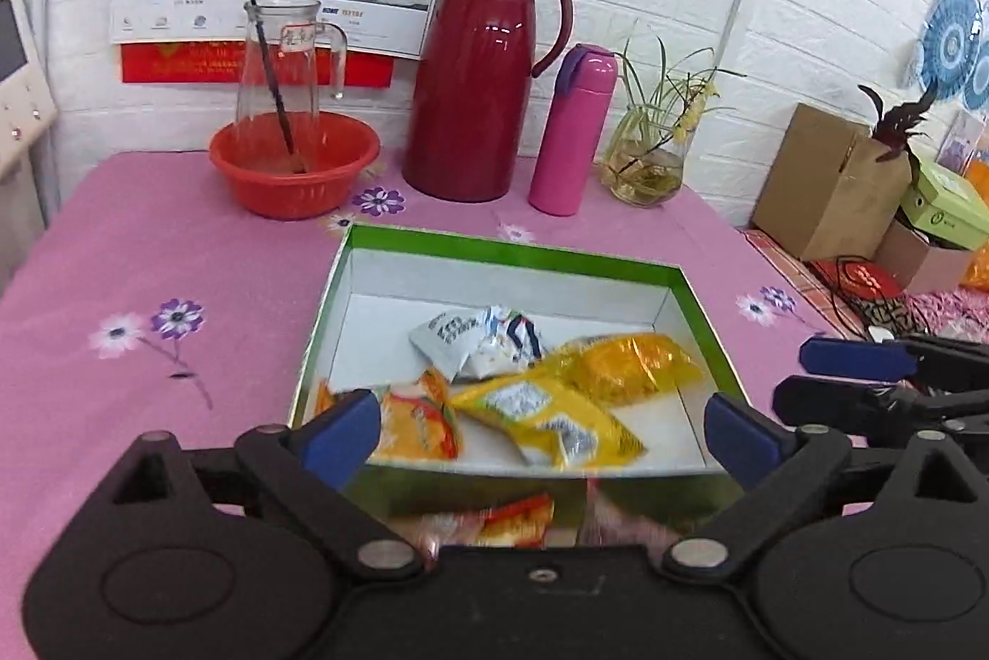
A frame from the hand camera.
<question>Which one's further back, the orange packet at <417, 423> or the green-rimmed white box?</question>
<answer>green-rimmed white box</answer>
<question>Which one's further back, the pink bottle or the plant?</question>
<answer>plant</answer>
<question>Which one's further back, the dark red thermos jug or the white snack packet at <470, 338>?</question>
<answer>dark red thermos jug</answer>
<question>Would a 29 mm slot accommodate the pink bottle widthwise?</question>
<answer>No</answer>
